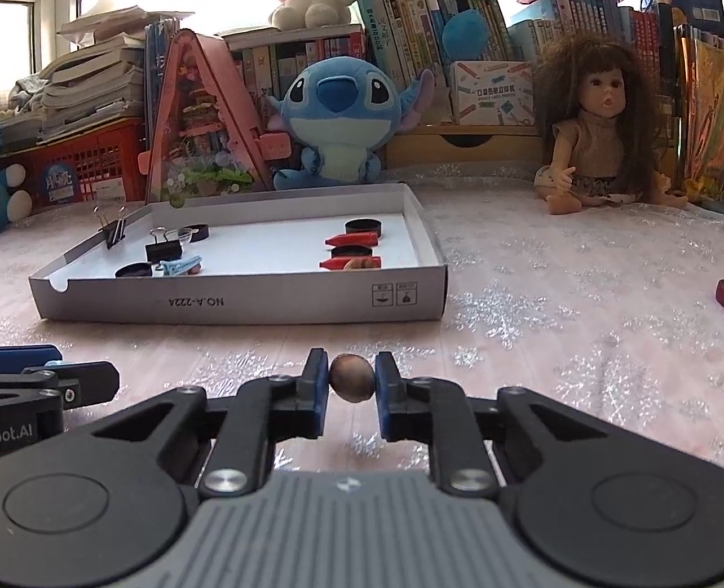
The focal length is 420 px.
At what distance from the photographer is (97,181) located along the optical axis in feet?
1.935

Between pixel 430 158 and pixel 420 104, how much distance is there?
8.1 cm

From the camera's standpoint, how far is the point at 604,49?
0.394 m

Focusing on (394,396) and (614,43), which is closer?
(394,396)

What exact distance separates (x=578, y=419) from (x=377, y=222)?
0.334 m

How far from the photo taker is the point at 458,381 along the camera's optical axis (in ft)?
0.665

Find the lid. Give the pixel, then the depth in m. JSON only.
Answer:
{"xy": [242, 303], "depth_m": 0.248}

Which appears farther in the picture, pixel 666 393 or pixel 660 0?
pixel 660 0

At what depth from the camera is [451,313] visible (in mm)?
262

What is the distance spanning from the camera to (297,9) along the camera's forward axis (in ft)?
1.834

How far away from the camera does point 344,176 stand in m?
0.489

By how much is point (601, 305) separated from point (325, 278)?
0.185 m

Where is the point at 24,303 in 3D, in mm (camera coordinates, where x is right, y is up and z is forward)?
(-298, -16, 285)

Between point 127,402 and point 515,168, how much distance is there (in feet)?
1.818

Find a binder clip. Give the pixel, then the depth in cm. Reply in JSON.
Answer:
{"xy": [112, 229], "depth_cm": 36.3}

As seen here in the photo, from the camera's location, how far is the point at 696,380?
17.1 cm

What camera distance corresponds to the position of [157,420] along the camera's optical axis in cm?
7.6

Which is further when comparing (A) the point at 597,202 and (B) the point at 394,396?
(A) the point at 597,202

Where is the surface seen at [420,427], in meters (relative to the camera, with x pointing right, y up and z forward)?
(0.013, -0.031, 0.092)

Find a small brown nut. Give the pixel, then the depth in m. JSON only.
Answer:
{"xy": [352, 378], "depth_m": 0.134}
